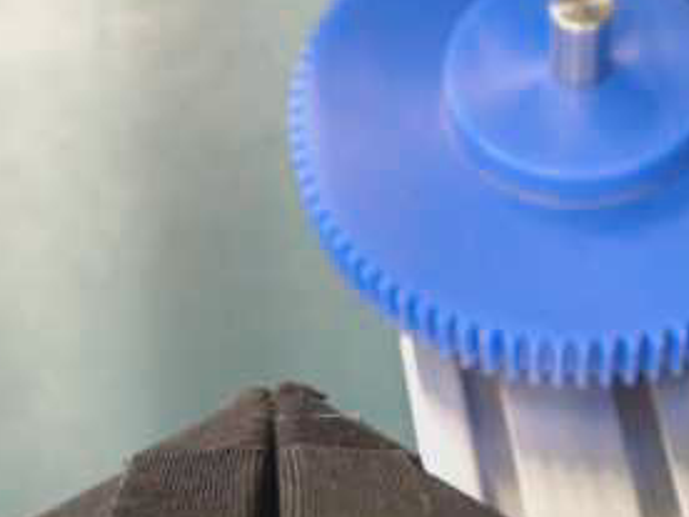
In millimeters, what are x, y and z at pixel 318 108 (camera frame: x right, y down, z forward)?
(-6, -31, 346)

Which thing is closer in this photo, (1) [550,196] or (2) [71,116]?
(1) [550,196]

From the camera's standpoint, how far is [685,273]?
315mm

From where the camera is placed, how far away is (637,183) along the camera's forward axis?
1.053 feet

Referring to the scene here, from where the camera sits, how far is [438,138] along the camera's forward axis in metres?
0.338

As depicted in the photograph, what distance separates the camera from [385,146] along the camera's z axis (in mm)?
339

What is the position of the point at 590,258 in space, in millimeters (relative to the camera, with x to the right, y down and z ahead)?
(48, 0, 319)

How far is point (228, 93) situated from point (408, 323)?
4.56 inches

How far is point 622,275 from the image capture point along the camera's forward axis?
316 mm

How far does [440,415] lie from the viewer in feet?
1.123

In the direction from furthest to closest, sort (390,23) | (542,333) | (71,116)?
(71,116)
(390,23)
(542,333)

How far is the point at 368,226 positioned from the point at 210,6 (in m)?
0.126

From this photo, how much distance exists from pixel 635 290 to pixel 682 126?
34 mm

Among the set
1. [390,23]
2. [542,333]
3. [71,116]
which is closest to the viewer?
[542,333]

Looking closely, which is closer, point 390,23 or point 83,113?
point 390,23

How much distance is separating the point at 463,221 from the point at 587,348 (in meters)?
0.037

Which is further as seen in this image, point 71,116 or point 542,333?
point 71,116

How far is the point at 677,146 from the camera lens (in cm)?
31.9

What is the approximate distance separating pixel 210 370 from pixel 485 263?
8.2cm

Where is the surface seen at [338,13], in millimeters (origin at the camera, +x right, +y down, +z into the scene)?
(-1, -53, 359)

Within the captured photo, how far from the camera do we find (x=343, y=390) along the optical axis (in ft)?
1.204

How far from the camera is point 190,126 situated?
0.412 meters

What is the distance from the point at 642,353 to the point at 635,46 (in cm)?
6.4
